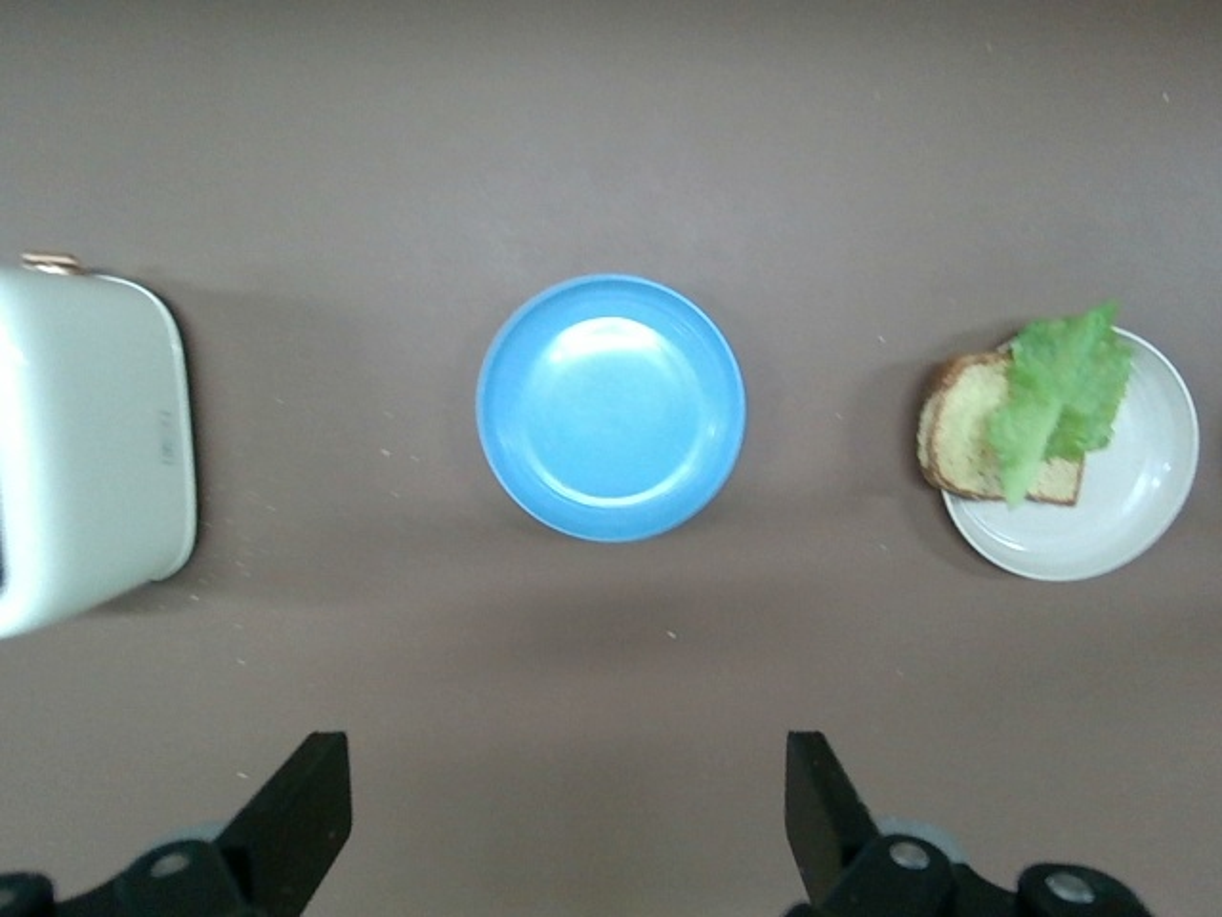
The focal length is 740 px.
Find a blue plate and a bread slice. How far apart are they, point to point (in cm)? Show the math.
Blue plate: at (608, 402), depth ≈ 56.9 cm
Bread slice: at (969, 386), depth ≈ 52.5 cm
Offset across the image ≈ 25.8 cm
Depth offset = 56.9 − 52.5 = 4.4 cm
Total distance = √(offset across the image² + depth offset²) = √(25.8² + 4.4²) = 26.2 cm
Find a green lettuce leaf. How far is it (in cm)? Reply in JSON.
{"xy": [1072, 363], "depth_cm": 51.9}
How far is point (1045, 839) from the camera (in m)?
0.632
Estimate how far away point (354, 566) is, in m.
0.594
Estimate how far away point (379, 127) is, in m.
0.545
